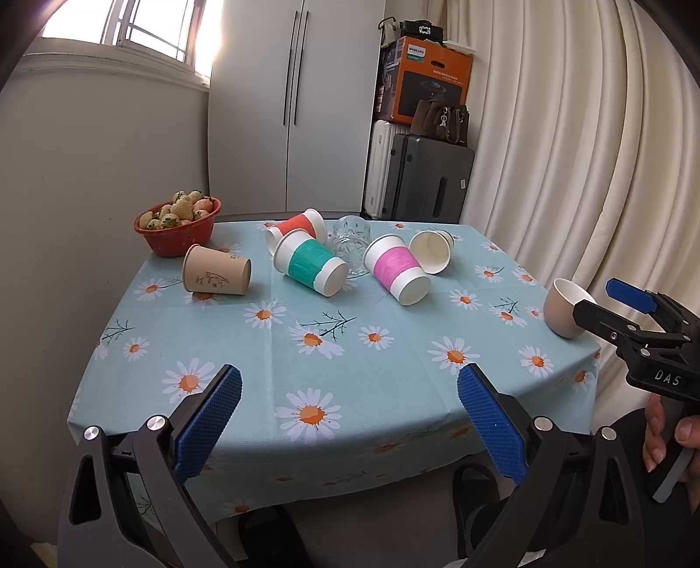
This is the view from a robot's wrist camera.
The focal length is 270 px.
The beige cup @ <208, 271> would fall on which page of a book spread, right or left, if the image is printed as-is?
Left.
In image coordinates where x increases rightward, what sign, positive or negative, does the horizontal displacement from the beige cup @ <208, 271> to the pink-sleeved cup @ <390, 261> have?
Positive.
